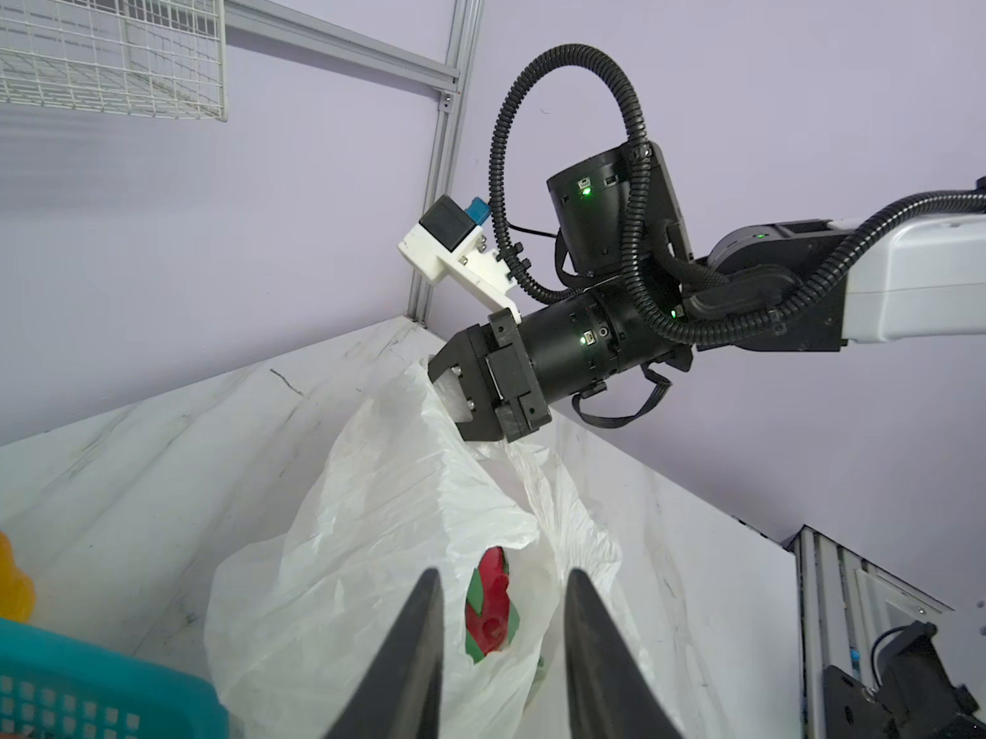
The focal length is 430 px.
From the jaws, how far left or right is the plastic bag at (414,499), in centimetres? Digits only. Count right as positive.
-4.3

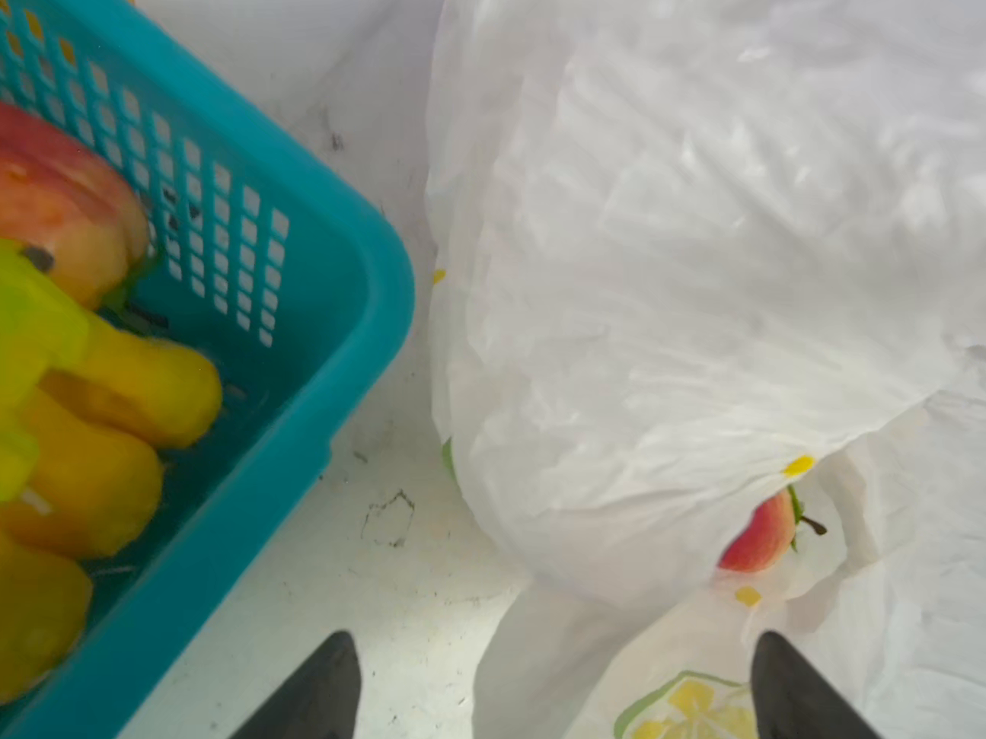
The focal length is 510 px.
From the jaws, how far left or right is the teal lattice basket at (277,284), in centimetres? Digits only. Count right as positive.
-10.1

